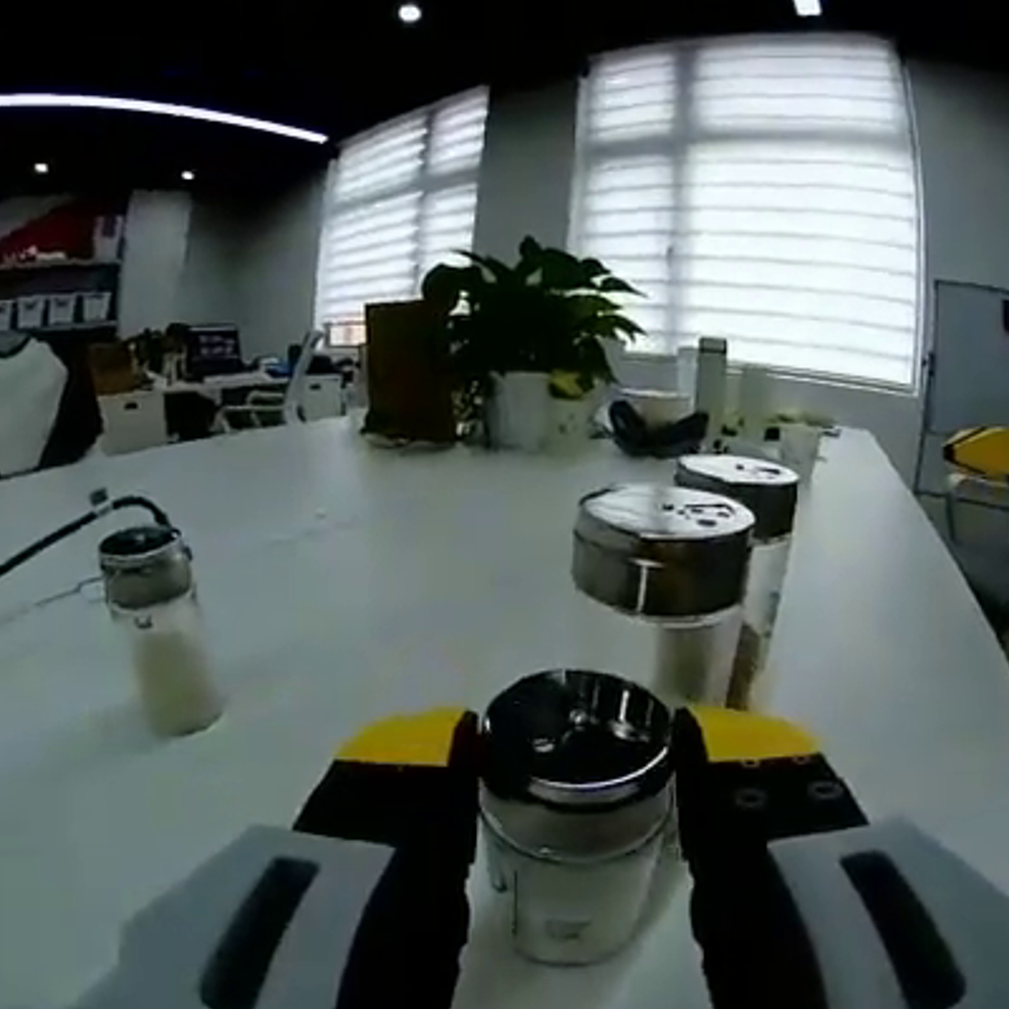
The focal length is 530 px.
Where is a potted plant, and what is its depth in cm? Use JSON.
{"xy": [533, 321], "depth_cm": 85.7}
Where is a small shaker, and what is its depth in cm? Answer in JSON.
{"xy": [578, 737], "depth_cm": 10.0}
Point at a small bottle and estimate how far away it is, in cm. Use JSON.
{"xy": [147, 571], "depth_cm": 15.7}
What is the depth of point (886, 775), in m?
0.181
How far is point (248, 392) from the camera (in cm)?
261.0
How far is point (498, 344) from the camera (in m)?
0.861
